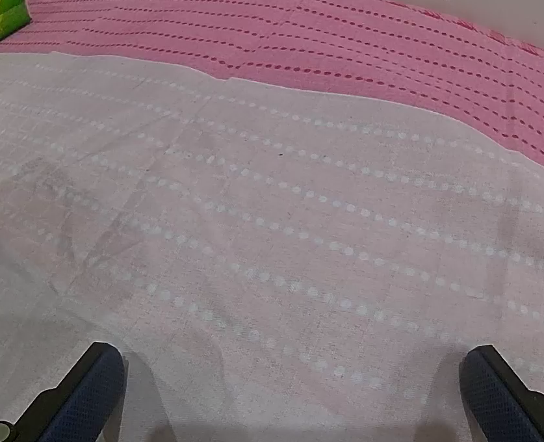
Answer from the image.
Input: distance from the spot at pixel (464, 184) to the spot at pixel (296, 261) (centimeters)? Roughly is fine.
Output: About 7 centimeters.
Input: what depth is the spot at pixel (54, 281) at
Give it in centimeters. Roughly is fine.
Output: Maybe 13 centimeters.
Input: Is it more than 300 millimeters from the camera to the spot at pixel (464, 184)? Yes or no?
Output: no
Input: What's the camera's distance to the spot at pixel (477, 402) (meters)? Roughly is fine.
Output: Its depth is about 0.09 meters.
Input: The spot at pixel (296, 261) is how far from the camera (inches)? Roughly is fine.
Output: The depth is 5 inches.
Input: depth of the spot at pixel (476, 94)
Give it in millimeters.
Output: Its depth is about 185 millimeters.
